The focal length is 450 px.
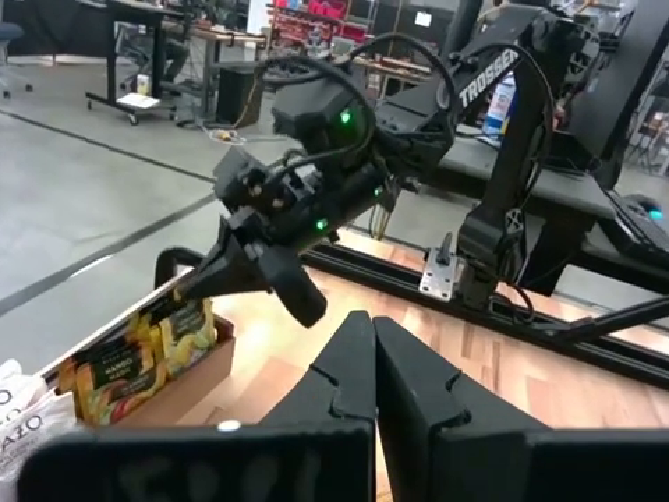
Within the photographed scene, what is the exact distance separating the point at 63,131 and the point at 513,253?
11.887 feet

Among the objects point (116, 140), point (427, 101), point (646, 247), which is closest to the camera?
point (427, 101)

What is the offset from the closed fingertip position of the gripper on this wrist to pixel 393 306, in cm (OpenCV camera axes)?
(7.8, 6.2, 56.2)

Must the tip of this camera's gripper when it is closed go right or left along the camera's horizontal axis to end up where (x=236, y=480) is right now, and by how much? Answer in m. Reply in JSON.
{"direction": "left", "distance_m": 0.018}

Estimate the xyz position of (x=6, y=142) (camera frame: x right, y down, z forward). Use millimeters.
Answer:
(-2169, -713, 2963)

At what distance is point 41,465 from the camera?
0.118 ft

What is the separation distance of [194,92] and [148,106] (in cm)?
42.1

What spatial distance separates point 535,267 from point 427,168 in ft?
2.22

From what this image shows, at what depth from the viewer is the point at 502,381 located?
1.868 ft

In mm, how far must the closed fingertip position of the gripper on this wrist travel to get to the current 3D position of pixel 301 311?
238

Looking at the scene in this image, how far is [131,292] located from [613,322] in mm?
1756

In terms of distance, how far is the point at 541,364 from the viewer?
0.62 meters

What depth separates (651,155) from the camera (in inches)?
178.07

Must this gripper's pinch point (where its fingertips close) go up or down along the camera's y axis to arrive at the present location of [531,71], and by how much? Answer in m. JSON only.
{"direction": "up", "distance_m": 0.224}

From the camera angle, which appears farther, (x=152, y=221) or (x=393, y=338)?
(x=152, y=221)

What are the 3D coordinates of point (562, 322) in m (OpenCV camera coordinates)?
(0.355, 0.112, 0.699)

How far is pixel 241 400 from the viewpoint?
0.45 metres

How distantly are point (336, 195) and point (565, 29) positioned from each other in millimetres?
312

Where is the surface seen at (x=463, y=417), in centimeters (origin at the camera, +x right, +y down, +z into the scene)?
(1.7, 2.3, 6.1)

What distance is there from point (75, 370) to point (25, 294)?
1.70 meters

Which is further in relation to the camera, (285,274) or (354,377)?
(285,274)

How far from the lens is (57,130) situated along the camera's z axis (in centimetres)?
332.5

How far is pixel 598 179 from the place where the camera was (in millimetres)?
979

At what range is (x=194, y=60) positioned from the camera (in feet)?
13.41

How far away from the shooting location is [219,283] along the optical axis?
39.3cm

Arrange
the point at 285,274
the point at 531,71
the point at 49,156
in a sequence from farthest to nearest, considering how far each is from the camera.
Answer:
the point at 49,156, the point at 531,71, the point at 285,274

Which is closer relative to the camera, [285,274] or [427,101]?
[285,274]
